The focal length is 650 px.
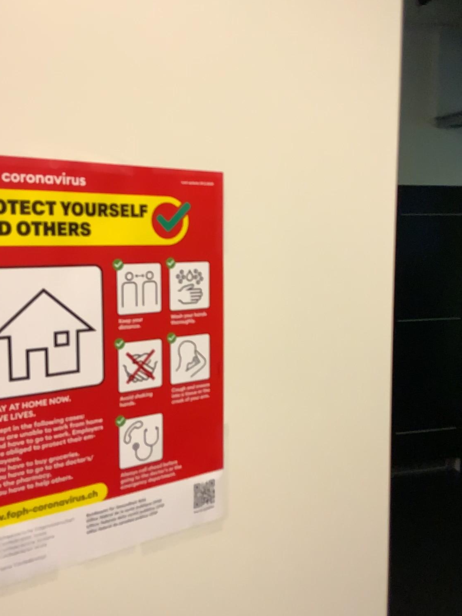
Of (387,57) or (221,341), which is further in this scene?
(387,57)

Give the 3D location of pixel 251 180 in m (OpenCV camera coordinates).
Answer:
(0.03, -0.15, 0.78)

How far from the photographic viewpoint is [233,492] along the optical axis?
31.9 inches

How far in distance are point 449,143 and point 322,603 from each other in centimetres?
437

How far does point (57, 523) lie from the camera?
2.24 ft

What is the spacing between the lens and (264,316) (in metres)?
0.81

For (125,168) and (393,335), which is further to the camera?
(393,335)

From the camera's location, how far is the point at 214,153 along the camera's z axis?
2.45ft

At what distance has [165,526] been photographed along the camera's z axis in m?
0.76

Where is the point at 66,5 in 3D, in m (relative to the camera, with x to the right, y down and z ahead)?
(-0.16, -0.29, 0.63)

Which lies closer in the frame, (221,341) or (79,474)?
(79,474)

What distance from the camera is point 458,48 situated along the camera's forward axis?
4653 mm

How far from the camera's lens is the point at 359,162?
882 mm

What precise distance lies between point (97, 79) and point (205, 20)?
0.15 meters

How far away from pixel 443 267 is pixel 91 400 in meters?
3.78

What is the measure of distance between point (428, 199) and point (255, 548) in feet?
11.8

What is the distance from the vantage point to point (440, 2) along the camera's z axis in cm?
379

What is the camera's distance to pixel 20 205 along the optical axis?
63cm

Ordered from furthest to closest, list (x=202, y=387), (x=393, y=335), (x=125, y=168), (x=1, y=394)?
(x=393, y=335) → (x=202, y=387) → (x=125, y=168) → (x=1, y=394)

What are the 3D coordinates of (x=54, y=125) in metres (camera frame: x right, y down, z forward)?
(-0.17, -0.18, 0.64)

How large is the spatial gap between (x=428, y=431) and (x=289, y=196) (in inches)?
147

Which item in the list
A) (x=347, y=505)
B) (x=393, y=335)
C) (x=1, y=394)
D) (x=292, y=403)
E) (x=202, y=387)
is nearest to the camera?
(x=1, y=394)

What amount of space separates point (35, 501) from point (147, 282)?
25 cm
